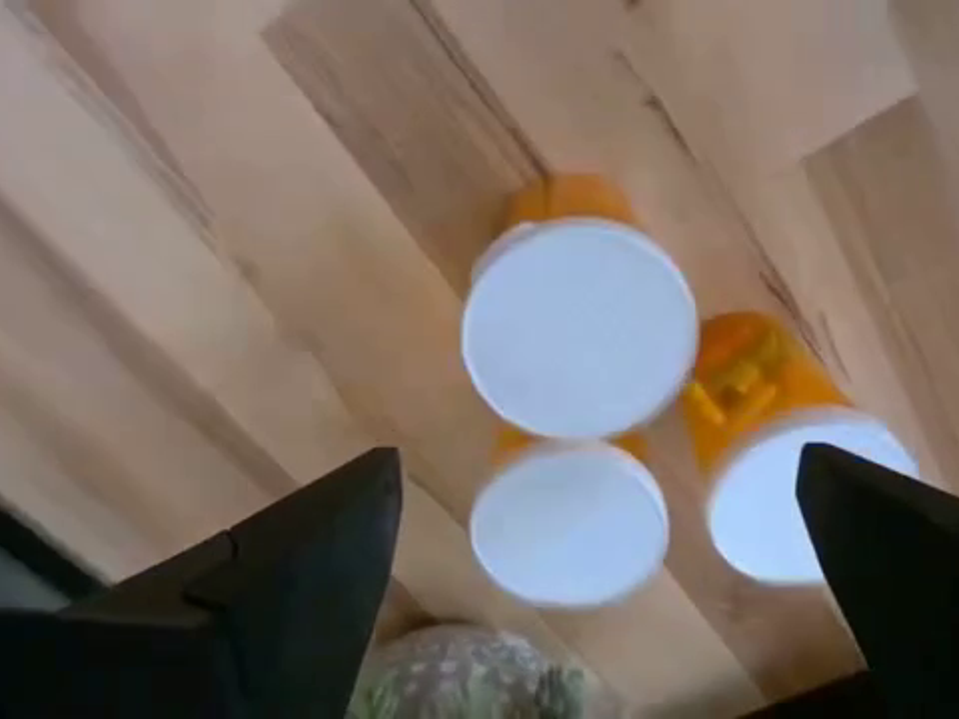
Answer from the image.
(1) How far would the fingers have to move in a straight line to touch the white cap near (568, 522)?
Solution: 4.1 cm
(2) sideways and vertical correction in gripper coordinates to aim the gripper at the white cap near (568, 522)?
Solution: 0.6 cm left and 3.0 cm down
